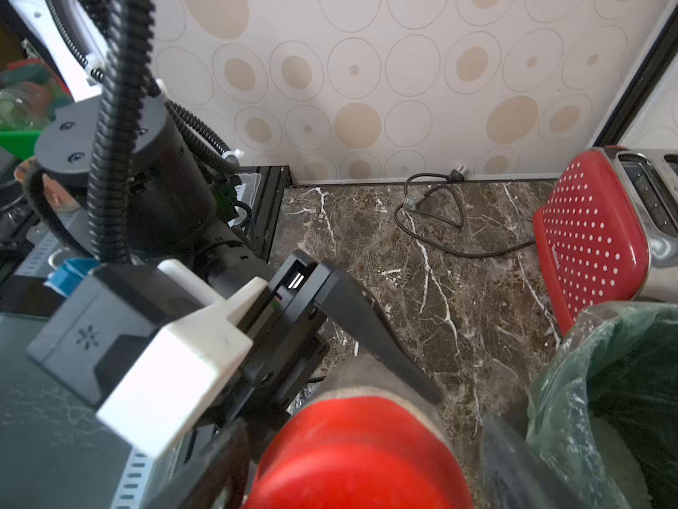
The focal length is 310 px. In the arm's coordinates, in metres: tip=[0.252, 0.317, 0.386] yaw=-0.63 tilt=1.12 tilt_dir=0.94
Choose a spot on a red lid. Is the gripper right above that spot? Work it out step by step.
Red lid: at (356, 472)
Spot straight below the gripper: (364, 434)
Offset right in the image: about -0.002 m
Offset up in the image: about -0.011 m
Image right, in the arm's axes = (cos(yaw), sin(yaw)) = (cos(-0.63), sin(-0.63)) = (0.808, -0.589)
Image up, in the arm's axes = (-sin(yaw), cos(yaw)) = (0.589, 0.808)
Move = offset right * image right + offset up * image up = -0.002 * (0.808, -0.589) + (-0.011) * (0.589, 0.808) = (-0.008, -0.008) m
Goal = tip + move = (0.252, 0.317) + (-0.008, -0.008) = (0.244, 0.309) m
Length of the move = sqrt((-0.008)^2 + (-0.008)^2) = 0.011 m
Lined up (within 0.02 m)? 0.011 < 0.02, so yes
